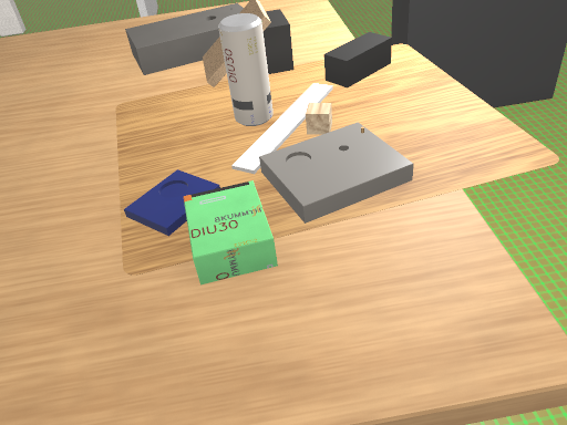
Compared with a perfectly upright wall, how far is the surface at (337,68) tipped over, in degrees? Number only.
0

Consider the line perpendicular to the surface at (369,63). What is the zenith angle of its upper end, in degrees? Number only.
90

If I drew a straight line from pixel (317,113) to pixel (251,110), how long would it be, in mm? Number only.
89

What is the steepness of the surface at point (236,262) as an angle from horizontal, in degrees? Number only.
90

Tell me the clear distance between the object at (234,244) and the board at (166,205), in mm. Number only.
5

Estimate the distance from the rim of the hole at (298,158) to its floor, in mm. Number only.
5

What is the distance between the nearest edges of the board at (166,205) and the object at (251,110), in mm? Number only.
126

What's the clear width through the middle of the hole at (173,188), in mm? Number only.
33

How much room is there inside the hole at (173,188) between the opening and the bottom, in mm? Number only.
4

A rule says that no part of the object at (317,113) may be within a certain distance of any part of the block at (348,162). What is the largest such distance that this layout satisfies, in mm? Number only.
27

